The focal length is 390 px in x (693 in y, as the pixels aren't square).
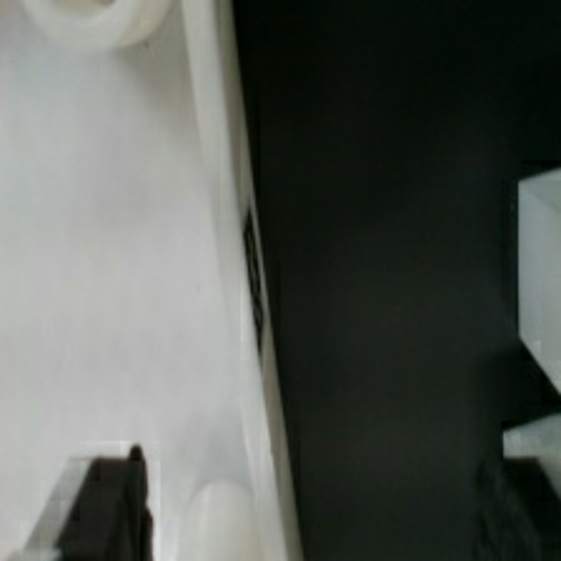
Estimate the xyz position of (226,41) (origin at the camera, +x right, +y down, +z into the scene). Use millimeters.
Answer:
(-15, -35, 105)

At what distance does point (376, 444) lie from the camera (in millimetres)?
137

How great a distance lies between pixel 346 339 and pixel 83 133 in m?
0.087

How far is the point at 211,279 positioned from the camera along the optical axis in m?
0.123

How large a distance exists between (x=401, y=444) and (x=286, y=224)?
60 mm

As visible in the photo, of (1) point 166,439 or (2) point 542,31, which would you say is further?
(1) point 166,439

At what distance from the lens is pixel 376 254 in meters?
0.125

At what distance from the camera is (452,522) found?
0.470ft

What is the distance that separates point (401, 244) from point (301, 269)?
0.032 meters

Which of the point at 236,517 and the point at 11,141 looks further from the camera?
the point at 236,517

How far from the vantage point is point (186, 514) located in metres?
0.141

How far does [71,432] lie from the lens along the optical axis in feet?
0.440

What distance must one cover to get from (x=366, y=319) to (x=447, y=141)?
39 millimetres

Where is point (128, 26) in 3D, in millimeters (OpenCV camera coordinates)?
(-37, -34, 95)

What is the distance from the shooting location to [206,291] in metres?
0.123

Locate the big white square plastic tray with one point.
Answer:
[101,276]

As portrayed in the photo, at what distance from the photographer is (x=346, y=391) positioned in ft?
0.439
